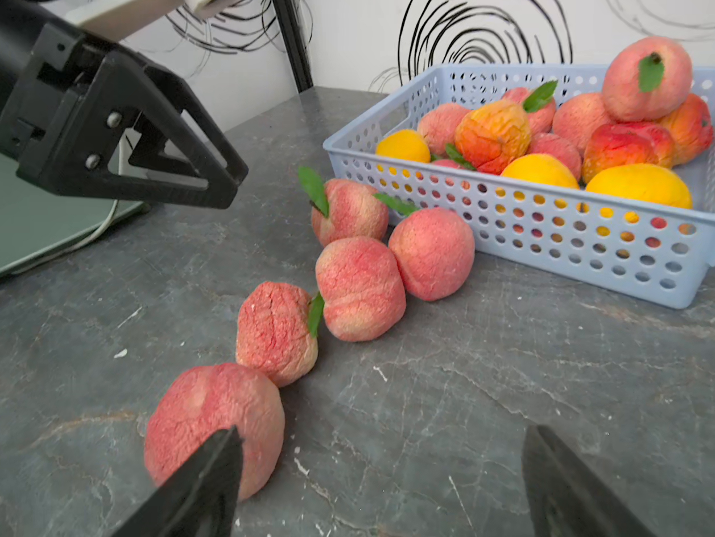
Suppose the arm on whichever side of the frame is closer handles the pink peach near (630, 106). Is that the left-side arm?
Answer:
no
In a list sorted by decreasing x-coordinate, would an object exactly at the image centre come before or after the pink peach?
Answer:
after
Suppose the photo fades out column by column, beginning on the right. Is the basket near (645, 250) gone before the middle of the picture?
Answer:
yes
